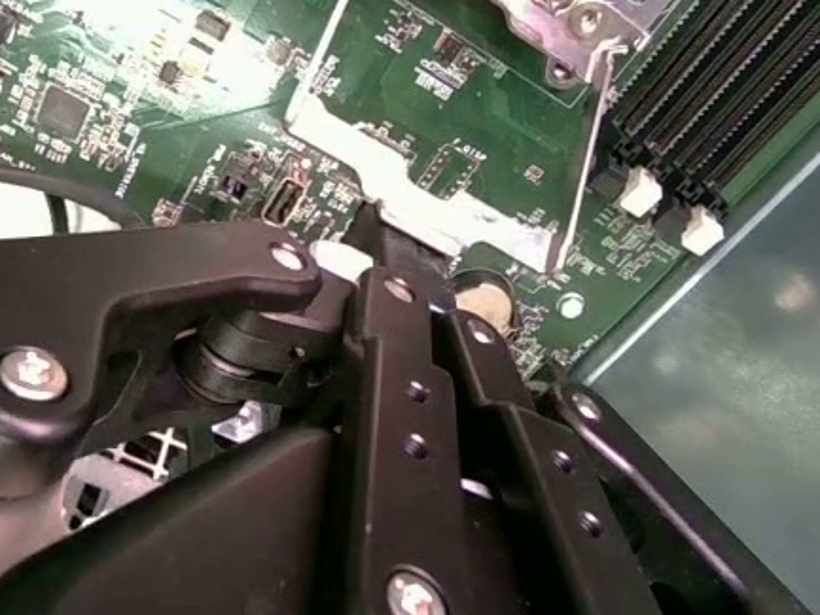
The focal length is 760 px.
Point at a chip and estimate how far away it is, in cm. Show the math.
Pixel: (63, 112)
Endpoints: (43, 104), (83, 124)
Size in pixels = √((83 − 43)² + (124 − 104)²) = 45 px
Actual size ≈ 1.1 cm
Depth = focal length × actual size ÷ size in pixels = 760 × 1.1 ÷ 45 = 18.6 cm
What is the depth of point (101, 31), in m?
0.178
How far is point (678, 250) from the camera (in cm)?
20.7
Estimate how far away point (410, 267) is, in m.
0.137
